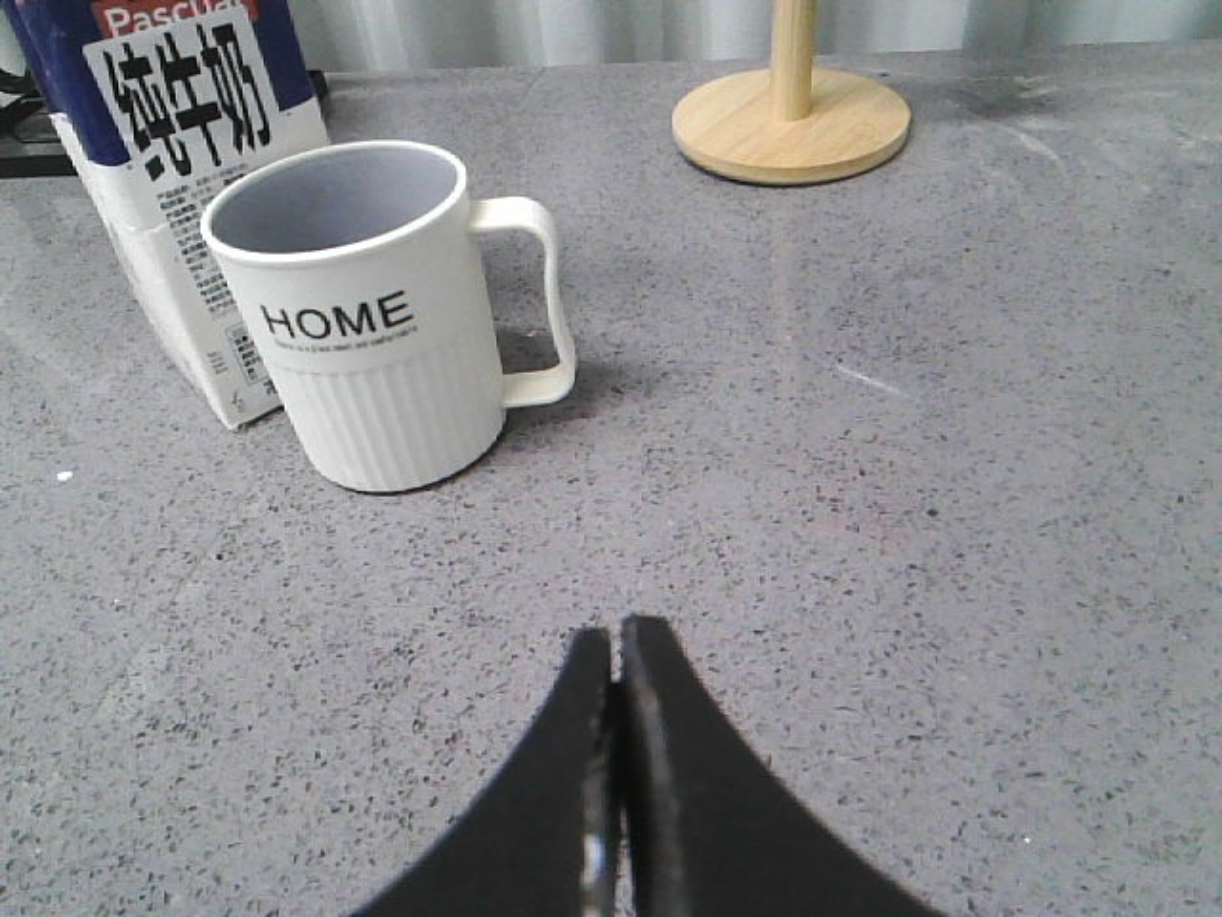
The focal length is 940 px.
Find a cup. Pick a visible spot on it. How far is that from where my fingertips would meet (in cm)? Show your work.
Where the fingertips would meet: at (629, 694), depth ≈ 11.7 cm
Cup: at (346, 249), depth ≈ 26.9 cm
Forward = object depth - fingertip depth = 26.9 - 11.7 = 15.2 cm
Right of the fingertips ≈ -7.7 cm
Down from the fingertips ≈ -8.5 cm
Straight-line distance = √(forward² + right² + down²) = √(15.2² + (-7.7)² + (-8.5)²) = 19.0 cm
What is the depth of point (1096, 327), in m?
0.365
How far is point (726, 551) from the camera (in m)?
0.296
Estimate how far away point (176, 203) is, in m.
0.313
